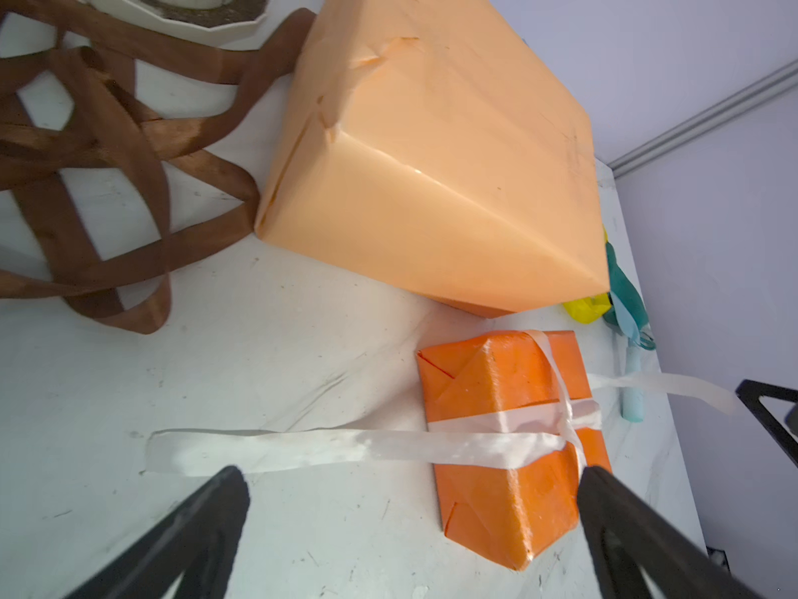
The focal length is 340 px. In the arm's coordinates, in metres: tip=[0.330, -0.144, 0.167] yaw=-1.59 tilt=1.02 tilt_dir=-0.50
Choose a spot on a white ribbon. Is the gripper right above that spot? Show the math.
White ribbon: pixel (309, 446)
Where the gripper would land: (271, 460)
Gap right in the image ~ 0.023 m
Gap up in the image ~ 0.007 m
Image right, in the arm's axes = (cos(yaw), sin(yaw)) = (cos(-1.59), sin(-1.59)) = (-0.019, -1.000)
Image up, in the arm's axes = (-sin(yaw), cos(yaw)) = (1.000, -0.019)
Move = gap right * image right + gap up * image up = 0.023 * (-0.019, -1.000) + 0.007 * (1.000, -0.019) = (0.007, -0.023) m
Target = tip + move = (0.330, -0.144) + (0.007, -0.023) = (0.337, -0.167) m
Distance to move = sqrt(0.007**2 + (-0.023)**2) = 0.024 m
Lined up (within 0.02 m)? 0.024 >= 0.02, so no
